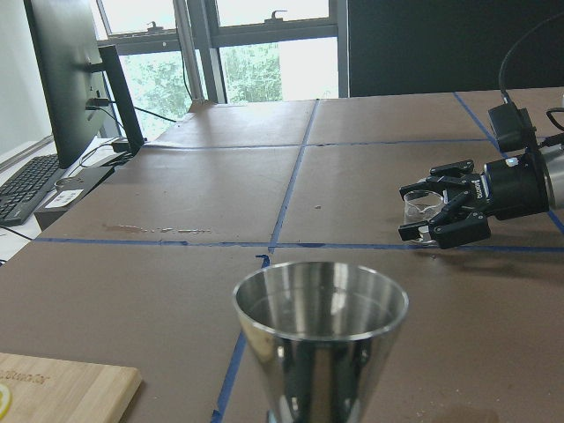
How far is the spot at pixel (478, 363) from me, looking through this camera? It's 38.7 cm away.
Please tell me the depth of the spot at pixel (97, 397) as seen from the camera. Depth: 37.1 cm.
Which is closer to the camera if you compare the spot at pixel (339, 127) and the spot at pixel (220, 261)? The spot at pixel (220, 261), it seems.
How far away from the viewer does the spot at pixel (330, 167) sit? Somewhere near 81.4 cm.
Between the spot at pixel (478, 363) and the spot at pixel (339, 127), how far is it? About 73.2 cm.
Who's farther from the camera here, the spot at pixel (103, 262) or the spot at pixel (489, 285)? The spot at pixel (103, 262) is deeper.
